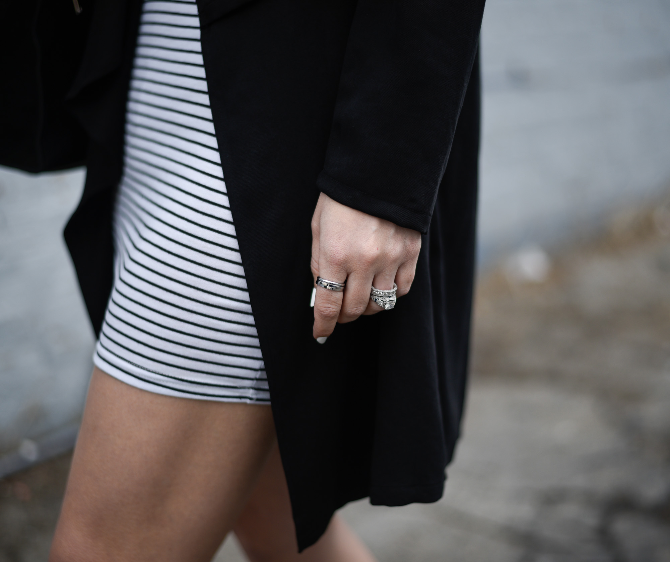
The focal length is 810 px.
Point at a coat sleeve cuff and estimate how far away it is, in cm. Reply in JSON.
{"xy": [372, 204], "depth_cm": 70.1}
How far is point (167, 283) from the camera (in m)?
0.77
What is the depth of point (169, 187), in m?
0.80
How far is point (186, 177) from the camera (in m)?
0.78
